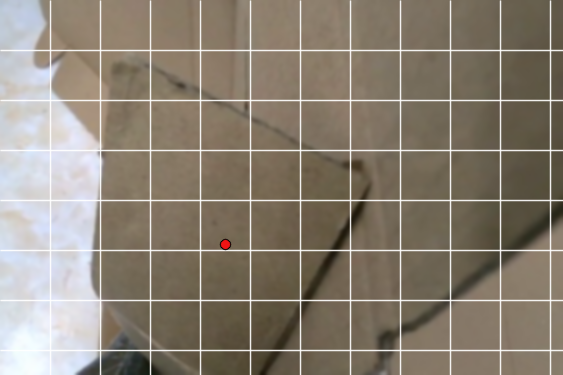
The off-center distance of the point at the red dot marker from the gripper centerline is 5 mm to the right.
